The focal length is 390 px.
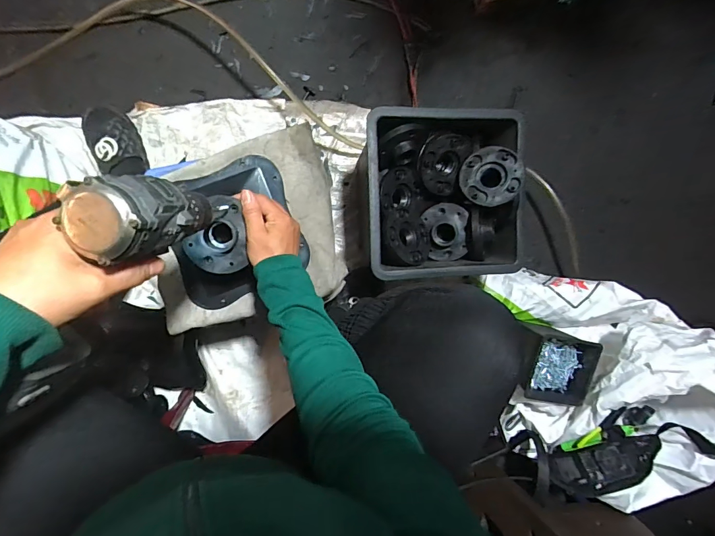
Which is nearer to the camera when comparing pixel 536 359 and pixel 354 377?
pixel 354 377

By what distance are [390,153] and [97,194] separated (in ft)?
1.494

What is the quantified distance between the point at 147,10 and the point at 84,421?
738 millimetres

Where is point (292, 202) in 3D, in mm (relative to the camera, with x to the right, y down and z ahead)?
(-95, -95, 566)

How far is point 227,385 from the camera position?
2.660ft

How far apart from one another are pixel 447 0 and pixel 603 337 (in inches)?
31.88

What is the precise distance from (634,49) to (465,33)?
0.447 metres

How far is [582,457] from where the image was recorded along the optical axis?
2.454 ft

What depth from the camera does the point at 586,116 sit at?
1.090 m

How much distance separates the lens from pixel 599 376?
75.2 cm

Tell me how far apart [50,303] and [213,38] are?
0.708m

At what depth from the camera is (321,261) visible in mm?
571

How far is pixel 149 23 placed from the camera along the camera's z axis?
744mm

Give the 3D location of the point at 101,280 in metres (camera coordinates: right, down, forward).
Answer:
(-0.178, 0.008, 0.272)

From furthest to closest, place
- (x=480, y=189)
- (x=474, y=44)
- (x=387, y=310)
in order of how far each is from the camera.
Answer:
(x=474, y=44) > (x=480, y=189) > (x=387, y=310)

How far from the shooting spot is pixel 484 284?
0.833 metres

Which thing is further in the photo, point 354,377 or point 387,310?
point 387,310

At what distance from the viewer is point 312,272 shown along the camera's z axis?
574 mm

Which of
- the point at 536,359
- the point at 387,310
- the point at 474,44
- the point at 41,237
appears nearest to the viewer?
the point at 41,237

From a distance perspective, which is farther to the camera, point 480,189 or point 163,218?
point 480,189

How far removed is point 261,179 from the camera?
553 millimetres

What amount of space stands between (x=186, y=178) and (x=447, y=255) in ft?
1.378

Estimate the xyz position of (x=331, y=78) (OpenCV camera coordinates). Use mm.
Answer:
(-55, -394, 809)
